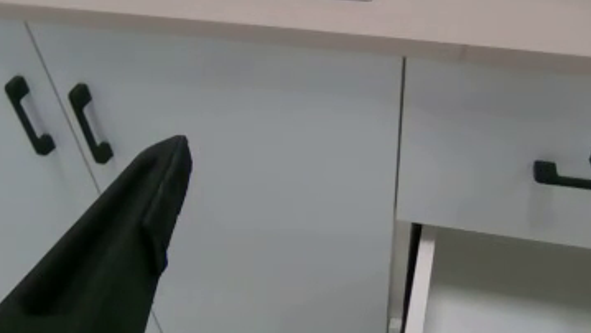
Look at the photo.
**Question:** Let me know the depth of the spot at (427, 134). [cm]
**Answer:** It's 52.5 cm away.

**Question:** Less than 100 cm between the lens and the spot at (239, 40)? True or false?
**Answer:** True

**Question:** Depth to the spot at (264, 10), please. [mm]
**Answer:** About 508 mm.

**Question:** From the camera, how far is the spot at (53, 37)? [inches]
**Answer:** It's roughly 22.8 in from the lens.

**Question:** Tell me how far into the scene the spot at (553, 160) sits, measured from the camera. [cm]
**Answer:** Looks like 50.4 cm.

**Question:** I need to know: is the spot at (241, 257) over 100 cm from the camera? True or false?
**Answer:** False

